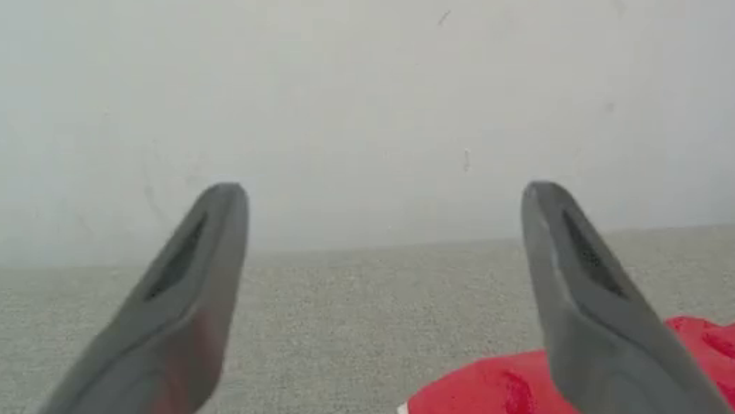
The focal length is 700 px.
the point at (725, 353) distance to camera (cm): 26.5
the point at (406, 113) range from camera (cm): 56.6
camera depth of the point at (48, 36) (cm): 50.0
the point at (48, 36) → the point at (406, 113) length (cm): 27.3
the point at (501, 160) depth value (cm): 60.1
